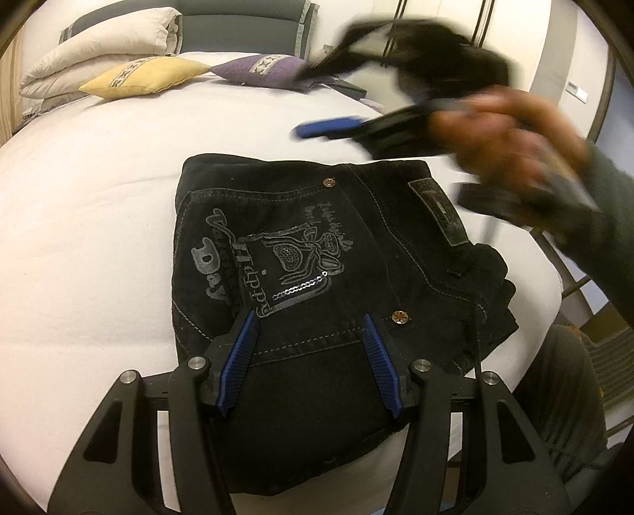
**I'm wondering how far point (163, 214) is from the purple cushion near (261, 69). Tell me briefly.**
Close to 811mm.

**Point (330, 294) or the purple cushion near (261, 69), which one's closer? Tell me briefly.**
Point (330, 294) sits closer.

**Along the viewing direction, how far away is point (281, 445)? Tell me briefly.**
It's 81mm away.

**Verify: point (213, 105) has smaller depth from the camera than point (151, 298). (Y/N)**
N.

